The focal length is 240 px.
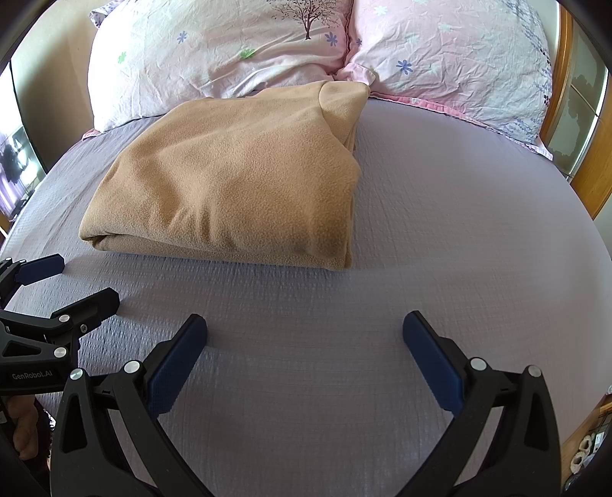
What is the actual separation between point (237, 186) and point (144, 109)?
374 millimetres

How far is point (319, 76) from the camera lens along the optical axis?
27.5cm

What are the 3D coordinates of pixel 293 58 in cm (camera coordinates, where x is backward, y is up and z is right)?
(-25.0, 27.8, -1.3)

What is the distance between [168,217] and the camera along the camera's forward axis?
0.099 m

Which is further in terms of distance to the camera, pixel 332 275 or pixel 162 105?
pixel 162 105

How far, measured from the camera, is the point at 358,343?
0.314 ft

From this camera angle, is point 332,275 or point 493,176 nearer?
point 332,275

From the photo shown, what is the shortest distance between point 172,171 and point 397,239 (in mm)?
136

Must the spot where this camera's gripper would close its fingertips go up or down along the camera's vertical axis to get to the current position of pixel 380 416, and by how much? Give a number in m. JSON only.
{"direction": "down", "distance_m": 0.030}

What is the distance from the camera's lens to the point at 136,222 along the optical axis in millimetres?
102

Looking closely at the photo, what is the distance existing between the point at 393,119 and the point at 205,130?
0.230m

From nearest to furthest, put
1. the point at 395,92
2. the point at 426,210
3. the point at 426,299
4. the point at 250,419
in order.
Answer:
the point at 250,419 → the point at 426,299 → the point at 426,210 → the point at 395,92

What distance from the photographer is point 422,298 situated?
105 mm

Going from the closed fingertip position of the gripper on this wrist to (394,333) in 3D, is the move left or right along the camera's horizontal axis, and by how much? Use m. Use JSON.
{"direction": "right", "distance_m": 0.040}

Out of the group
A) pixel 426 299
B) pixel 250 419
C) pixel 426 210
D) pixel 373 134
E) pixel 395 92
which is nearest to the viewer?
pixel 250 419

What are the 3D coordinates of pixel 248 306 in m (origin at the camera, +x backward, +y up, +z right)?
(-0.108, -0.025, -0.026)

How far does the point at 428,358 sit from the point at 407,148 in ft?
0.657

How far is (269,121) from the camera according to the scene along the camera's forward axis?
0.133 metres

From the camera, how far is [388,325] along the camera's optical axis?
99 mm

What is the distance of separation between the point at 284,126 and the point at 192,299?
10.6 centimetres

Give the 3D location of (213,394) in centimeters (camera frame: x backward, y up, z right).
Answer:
(-8.3, -6.0, -3.8)

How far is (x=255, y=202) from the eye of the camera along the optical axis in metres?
0.093

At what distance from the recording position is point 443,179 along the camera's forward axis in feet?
0.561

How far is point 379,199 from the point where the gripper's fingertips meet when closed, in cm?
9.2

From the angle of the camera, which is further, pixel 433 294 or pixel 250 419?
pixel 433 294

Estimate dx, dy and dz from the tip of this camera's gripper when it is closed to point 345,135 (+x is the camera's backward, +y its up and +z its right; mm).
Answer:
(-2, 109, 25)

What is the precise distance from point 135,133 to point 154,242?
301 millimetres
